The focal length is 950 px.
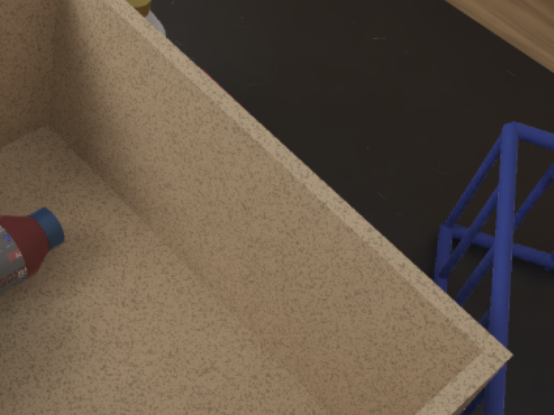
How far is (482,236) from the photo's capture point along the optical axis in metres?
0.79

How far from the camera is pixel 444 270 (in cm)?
74.7

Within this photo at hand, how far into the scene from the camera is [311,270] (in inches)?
23.70

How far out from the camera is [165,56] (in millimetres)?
605

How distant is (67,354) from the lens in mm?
645

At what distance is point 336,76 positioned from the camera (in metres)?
0.89

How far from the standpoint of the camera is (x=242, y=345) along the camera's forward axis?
0.68 m

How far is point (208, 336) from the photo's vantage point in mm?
681

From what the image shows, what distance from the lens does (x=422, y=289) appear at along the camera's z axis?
0.54m
